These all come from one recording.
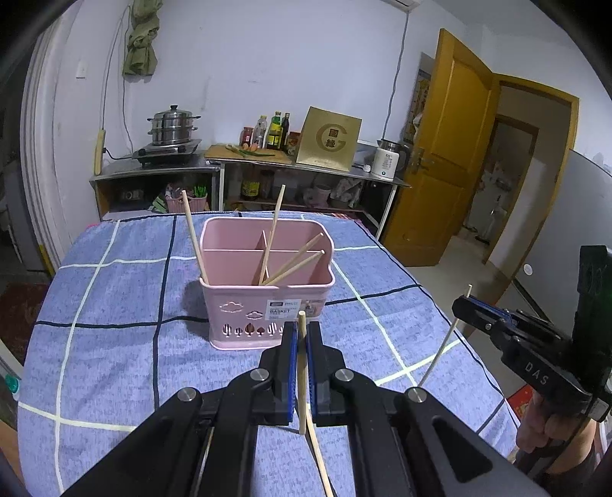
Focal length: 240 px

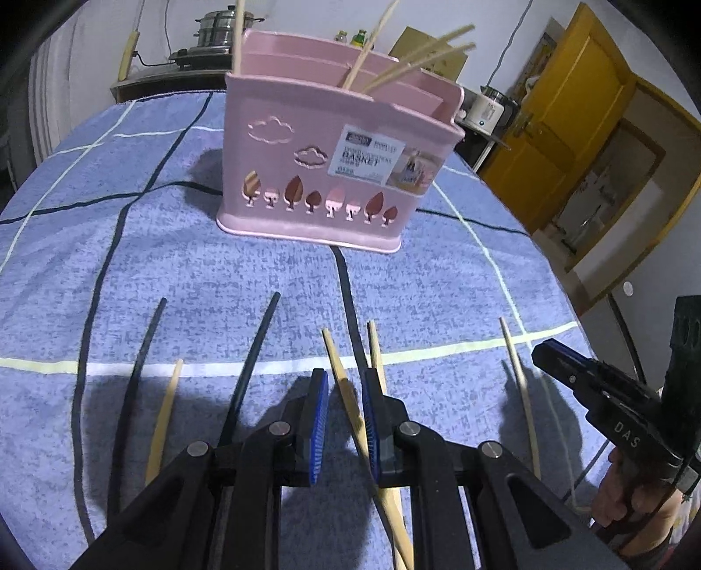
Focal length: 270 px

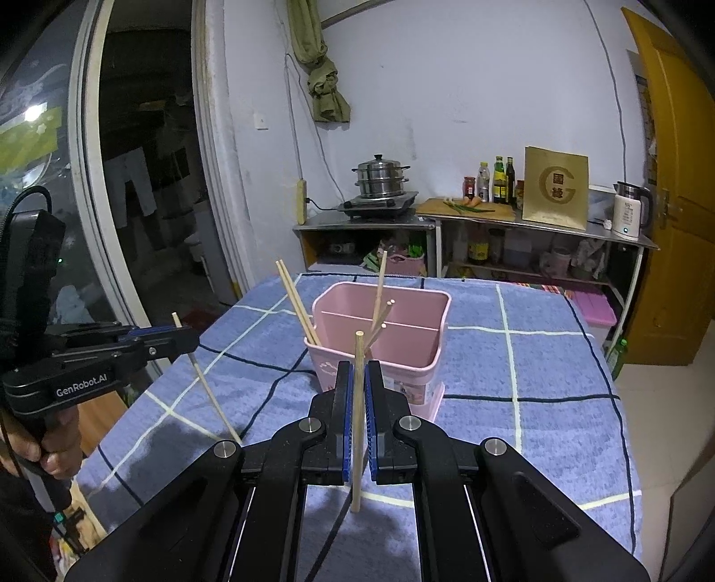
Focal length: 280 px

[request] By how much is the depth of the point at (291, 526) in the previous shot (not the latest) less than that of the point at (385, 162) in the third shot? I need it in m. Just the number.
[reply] 1.155
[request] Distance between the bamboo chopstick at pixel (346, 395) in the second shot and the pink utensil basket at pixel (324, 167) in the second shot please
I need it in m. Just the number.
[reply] 0.131
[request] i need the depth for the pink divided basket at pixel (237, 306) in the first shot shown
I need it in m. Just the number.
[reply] 0.246
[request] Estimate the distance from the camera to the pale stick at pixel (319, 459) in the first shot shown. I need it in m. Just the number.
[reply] 0.189
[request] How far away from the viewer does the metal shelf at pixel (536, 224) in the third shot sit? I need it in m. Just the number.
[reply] 0.920
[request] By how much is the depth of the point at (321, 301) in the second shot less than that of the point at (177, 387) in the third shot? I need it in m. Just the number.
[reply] 0.236
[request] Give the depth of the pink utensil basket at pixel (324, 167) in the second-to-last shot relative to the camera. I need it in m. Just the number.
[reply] 0.147
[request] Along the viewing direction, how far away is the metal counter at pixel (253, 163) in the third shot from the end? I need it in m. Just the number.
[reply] 1.034
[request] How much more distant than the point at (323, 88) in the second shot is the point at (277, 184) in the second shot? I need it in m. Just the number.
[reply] 0.051
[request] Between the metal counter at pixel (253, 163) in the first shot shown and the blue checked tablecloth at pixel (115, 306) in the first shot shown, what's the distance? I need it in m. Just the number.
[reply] 0.943
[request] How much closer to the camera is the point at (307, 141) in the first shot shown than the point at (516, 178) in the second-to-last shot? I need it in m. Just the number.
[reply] 0.171
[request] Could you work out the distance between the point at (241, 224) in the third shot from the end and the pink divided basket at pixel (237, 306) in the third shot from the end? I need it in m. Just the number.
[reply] 0.107
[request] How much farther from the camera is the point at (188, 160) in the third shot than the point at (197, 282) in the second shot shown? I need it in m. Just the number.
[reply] 2.142
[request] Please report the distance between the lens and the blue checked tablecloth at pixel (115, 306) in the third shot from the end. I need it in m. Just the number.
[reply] 0.281
